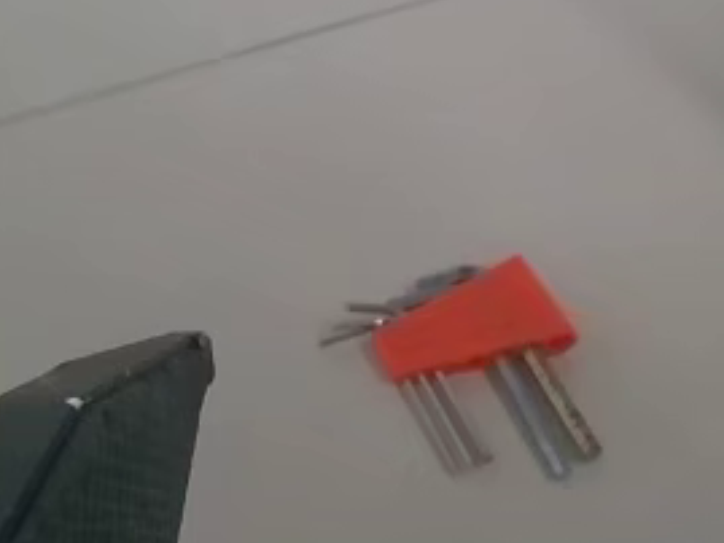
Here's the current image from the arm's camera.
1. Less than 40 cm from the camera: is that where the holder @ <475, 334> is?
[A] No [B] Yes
[B]
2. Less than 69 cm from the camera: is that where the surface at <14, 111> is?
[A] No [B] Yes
[B]
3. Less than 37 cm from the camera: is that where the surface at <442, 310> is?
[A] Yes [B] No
[A]
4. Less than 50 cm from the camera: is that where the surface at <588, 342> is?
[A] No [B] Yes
[B]
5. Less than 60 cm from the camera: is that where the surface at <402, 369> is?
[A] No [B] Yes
[B]
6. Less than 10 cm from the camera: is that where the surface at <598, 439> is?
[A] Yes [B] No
[B]
